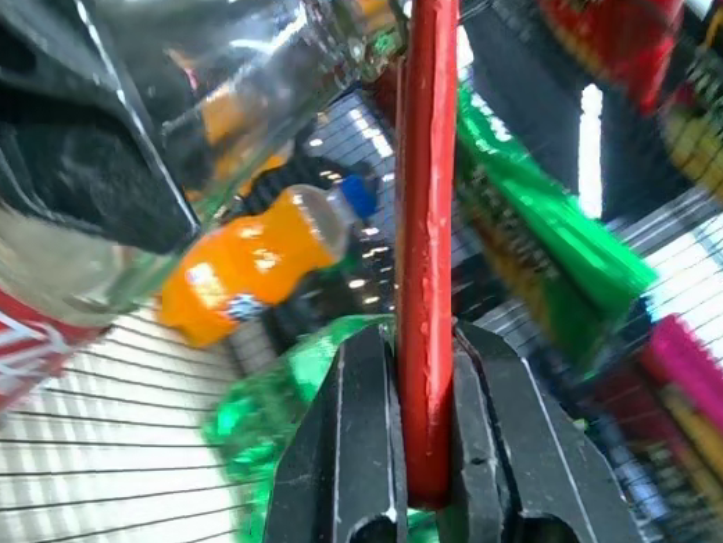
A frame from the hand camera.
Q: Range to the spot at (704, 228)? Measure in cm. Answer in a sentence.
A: The distance between the lens and the spot at (704, 228) is 37.9cm.
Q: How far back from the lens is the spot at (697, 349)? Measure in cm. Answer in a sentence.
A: In this image, the depth of the spot at (697, 349) is roughly 17.5cm.
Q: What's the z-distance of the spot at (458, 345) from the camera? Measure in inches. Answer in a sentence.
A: Relative to the camera, the spot at (458, 345) sits at a depth of 3.4in.
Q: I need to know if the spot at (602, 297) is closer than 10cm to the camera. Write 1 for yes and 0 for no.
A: 0
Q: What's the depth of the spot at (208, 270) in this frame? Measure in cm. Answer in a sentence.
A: Relative to the camera, the spot at (208, 270) sits at a depth of 35.1cm.
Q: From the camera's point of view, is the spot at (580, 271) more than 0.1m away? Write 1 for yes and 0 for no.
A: 1
